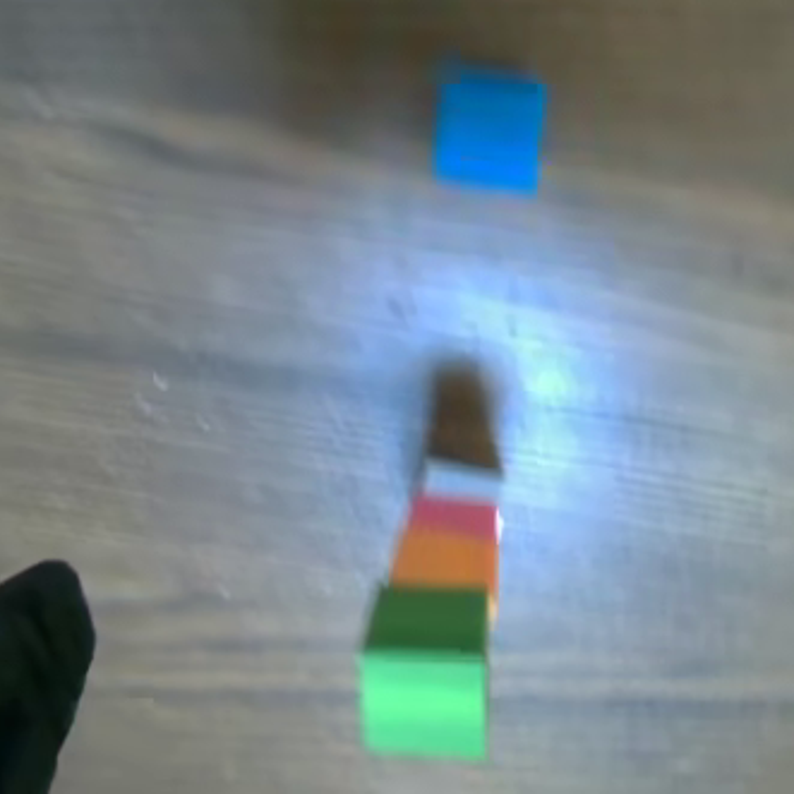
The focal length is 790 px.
Of the blue cube at (x=490, y=97) and the green cube at (x=425, y=639), the manipulator's fingertips sit nearer to the green cube.
